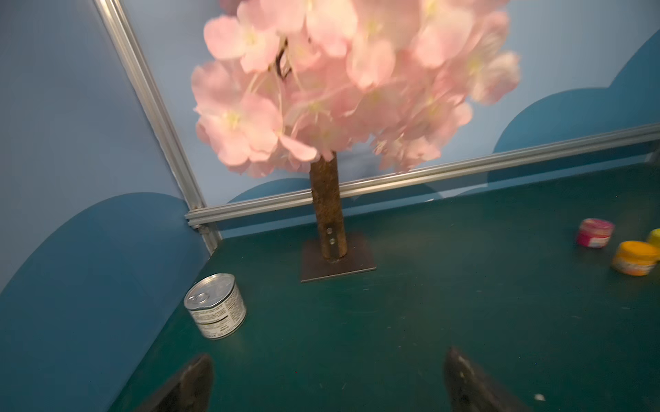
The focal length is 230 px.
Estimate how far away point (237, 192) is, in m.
0.587
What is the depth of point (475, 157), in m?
0.577
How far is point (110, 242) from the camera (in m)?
0.382
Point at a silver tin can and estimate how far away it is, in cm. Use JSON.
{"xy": [214, 304], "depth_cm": 32.2}
